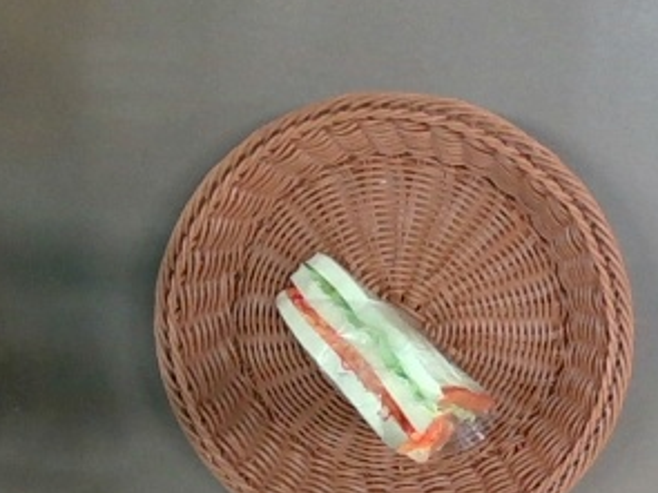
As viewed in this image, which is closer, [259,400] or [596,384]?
[596,384]

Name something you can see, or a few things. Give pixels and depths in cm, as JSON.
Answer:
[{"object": "round brown wicker basket", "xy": [476, 199], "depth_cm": 54.5}, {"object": "sandwich", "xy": [386, 355], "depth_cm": 48.8}]

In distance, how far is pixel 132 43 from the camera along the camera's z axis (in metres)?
0.59

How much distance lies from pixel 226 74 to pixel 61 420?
270 mm

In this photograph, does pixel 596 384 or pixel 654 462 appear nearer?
pixel 596 384

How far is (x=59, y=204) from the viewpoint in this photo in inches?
24.06

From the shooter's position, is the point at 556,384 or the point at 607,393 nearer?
the point at 607,393

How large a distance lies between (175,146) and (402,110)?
0.17m

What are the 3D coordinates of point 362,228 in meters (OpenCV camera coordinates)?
(0.023, -0.011, 0.561)

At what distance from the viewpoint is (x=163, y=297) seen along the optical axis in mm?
549

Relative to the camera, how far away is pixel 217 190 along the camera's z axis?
1.752 feet

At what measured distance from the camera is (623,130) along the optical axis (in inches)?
21.08

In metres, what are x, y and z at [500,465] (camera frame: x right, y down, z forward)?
(0.114, 0.145, 0.557)

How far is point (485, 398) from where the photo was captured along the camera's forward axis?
1.680 feet

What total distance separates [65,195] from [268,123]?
0.17 m

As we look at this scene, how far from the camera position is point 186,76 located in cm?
58.3

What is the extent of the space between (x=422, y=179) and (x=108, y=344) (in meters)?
0.25

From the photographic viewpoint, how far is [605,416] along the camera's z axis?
51.0 centimetres
